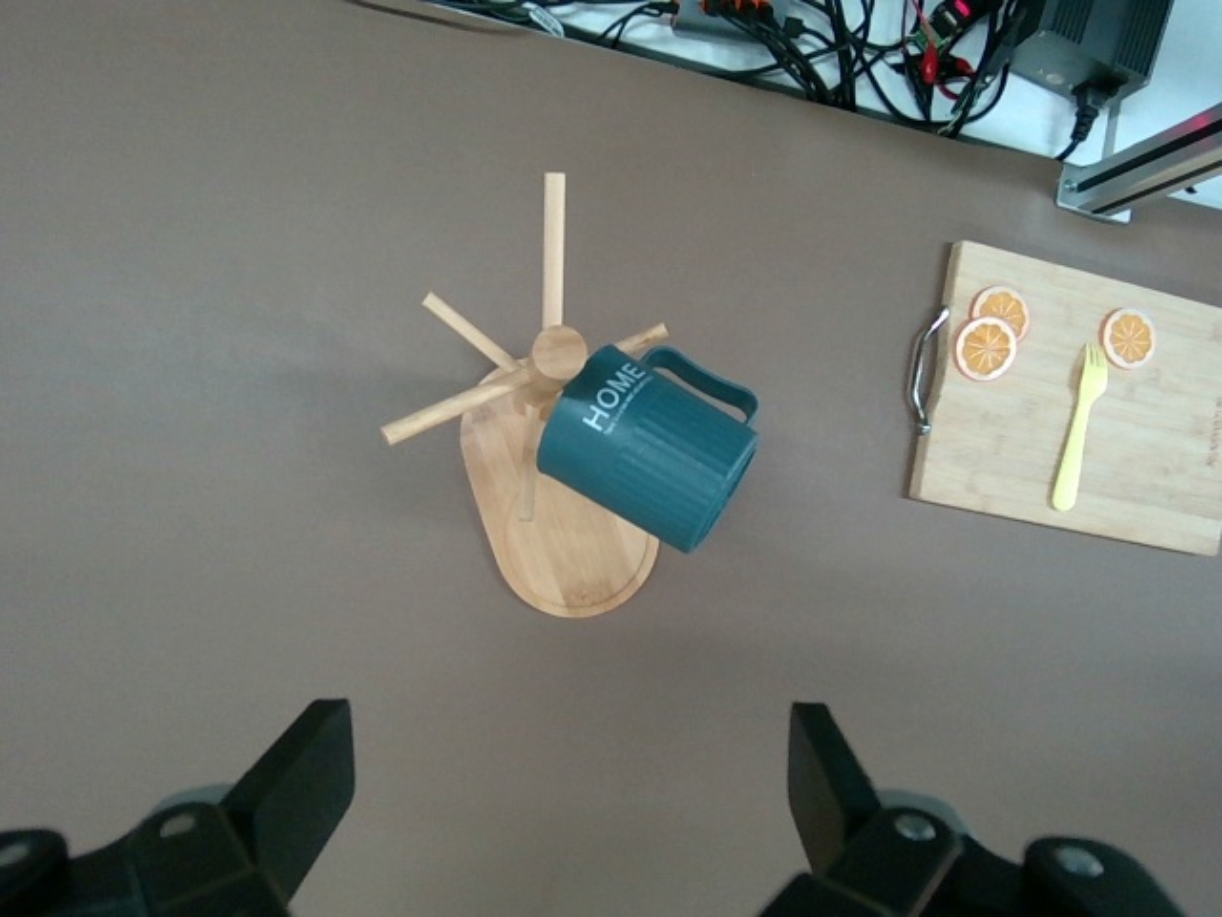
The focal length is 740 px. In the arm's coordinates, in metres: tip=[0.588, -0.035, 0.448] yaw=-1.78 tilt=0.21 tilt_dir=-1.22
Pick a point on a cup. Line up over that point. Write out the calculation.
Cup: at (634, 440)
Going straight down, the gripper lands at: (507, 558)
Gap right in the picture: about 0.057 m
Gap up in the picture: about 0.080 m
Picture right, in the arm's axes = (cos(yaw), sin(yaw)) = (cos(-1.78), sin(-1.78)) = (-0.208, -0.978)
Picture up, in the arm's axes = (-sin(yaw), cos(yaw)) = (0.978, -0.208)
Move = gap right * picture right + gap up * picture up = 0.057 * (-0.208, -0.978) + 0.080 * (0.978, -0.208) = (0.066, -0.072) m
New position = tip + move = (0.588, -0.035) + (0.066, -0.072) = (0.654, -0.107) m
Length of the move = sqrt(0.066^2 + (-0.072)^2) = 0.098 m
Lined up already (within 0.02 m)? 0.098 >= 0.02, so no
